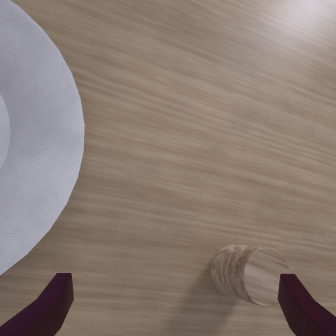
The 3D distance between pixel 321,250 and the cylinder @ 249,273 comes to 0.102 meters.
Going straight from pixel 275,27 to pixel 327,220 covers 0.165 meters.
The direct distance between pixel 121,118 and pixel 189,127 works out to 0.048 meters.
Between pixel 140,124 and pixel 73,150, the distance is 0.051 meters.
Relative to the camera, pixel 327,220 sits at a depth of 0.267 meters.
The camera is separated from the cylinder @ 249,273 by 0.190 meters.
